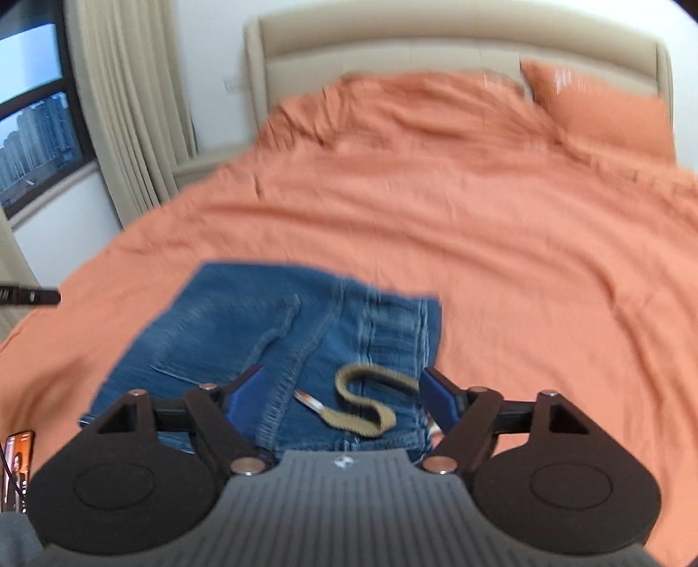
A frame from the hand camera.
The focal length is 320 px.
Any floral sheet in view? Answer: No.
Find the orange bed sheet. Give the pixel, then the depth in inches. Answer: (480, 244), 16.5 in
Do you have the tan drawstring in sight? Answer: Yes.
